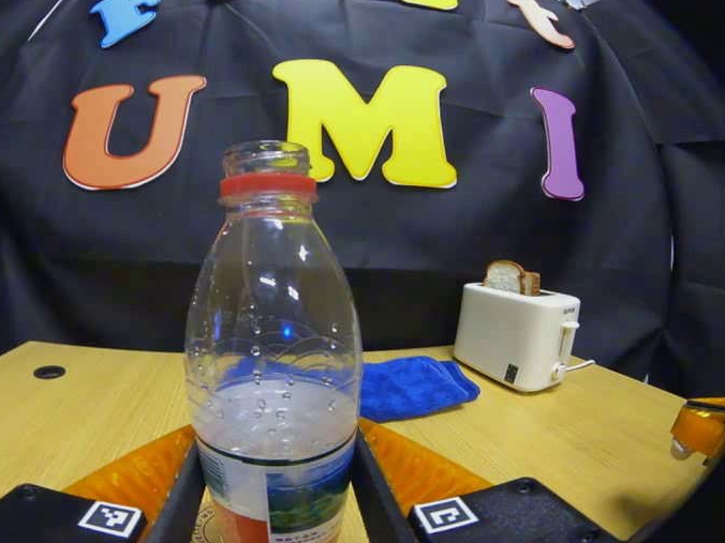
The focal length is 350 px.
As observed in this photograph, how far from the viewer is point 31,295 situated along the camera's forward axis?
409mm

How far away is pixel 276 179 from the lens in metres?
0.09

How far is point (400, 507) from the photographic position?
3.02 inches

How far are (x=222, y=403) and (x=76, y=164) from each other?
62.8cm

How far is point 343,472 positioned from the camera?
0.341 ft

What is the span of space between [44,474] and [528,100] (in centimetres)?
104.9

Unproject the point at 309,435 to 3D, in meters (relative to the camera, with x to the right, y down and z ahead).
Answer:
(-0.014, 0.056, 0.091)

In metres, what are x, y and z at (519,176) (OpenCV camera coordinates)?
(0.334, -0.218, 0.626)

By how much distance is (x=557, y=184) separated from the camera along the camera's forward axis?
2.045ft

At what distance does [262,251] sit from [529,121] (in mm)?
777

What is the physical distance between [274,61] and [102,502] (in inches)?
27.78

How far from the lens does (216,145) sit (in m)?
0.50

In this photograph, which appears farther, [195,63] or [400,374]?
[195,63]

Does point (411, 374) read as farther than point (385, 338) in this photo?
No

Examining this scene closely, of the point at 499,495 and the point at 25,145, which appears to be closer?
the point at 499,495

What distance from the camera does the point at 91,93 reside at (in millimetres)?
428

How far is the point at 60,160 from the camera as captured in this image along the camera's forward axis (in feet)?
1.34
